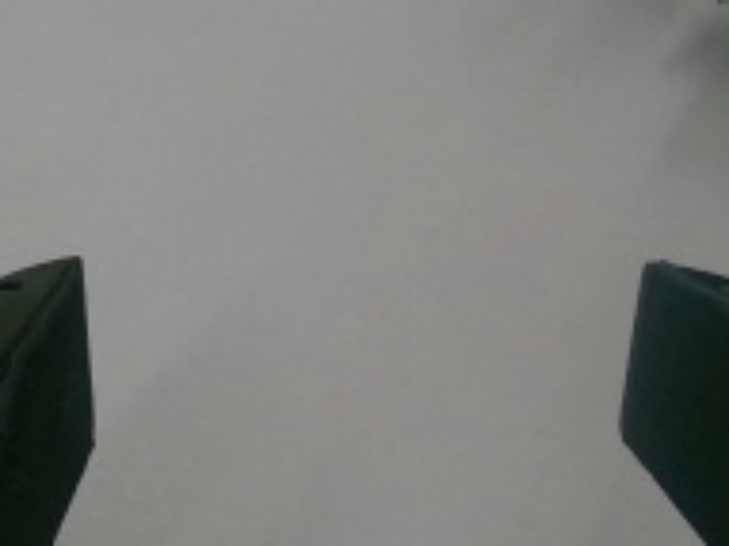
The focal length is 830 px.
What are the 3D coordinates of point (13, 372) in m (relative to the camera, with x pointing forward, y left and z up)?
(0.076, 0.033, -0.009)

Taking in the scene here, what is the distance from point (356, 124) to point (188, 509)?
14.0 centimetres

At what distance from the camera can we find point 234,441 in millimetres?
197

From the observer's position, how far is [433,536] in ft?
0.643

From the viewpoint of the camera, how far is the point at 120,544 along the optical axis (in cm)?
17.6

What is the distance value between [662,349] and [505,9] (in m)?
0.254

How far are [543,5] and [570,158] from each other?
0.083m

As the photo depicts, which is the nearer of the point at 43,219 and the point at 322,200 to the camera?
the point at 43,219

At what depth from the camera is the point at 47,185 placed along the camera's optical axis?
0.226m

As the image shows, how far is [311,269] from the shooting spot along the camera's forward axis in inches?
9.16

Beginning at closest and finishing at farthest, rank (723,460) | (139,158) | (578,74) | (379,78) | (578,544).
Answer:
(723,460)
(578,544)
(139,158)
(379,78)
(578,74)

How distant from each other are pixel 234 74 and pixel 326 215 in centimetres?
6.3

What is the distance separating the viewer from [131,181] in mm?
234

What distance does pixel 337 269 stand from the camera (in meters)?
0.235

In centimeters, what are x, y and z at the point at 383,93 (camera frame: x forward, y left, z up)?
(28.5, -0.6, 6.0)

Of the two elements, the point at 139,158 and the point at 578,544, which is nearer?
the point at 578,544

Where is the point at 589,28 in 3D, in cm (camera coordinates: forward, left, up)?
(33.5, -8.6, 9.4)

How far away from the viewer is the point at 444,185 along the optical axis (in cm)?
26.6

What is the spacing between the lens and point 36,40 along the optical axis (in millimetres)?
258

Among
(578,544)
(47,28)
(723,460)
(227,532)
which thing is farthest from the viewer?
(47,28)

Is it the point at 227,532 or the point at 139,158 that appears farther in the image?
the point at 139,158

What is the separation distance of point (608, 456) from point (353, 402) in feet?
0.226

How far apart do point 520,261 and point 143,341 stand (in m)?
0.116
